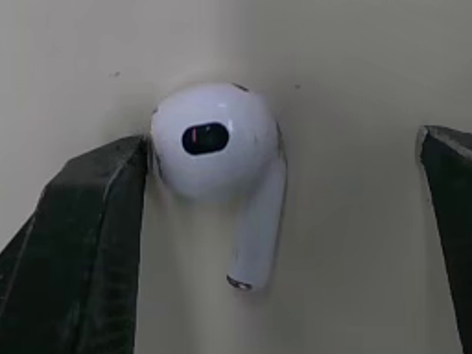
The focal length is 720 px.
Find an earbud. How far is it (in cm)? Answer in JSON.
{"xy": [216, 131], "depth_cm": 10.0}
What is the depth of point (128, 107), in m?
0.107
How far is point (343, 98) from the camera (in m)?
0.106
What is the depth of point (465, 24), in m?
0.105
